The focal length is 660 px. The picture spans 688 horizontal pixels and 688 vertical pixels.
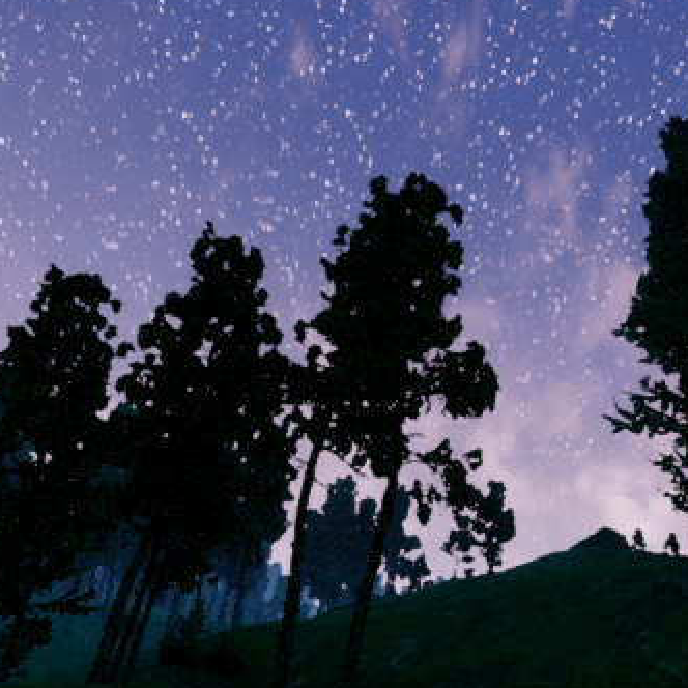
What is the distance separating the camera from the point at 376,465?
45643mm

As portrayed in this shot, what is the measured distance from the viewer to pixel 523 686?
33.6 m

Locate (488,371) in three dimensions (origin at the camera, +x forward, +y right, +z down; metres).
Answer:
(42.29, 9.46, 1.91)

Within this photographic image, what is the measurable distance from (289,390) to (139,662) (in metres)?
40.3

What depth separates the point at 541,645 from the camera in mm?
38535

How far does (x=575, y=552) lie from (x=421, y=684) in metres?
39.2

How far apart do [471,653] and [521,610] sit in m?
8.65

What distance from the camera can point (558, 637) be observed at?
3958 centimetres

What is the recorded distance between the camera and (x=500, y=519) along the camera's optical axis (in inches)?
2884

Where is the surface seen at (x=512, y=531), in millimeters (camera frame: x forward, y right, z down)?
(71114, 19310, 21315)

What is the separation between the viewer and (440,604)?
5590 cm

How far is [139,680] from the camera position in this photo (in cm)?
5682

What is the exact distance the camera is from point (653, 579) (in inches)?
1820

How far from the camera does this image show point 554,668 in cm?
3444

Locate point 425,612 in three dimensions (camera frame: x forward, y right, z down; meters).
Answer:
(54.02, 7.09, 23.25)
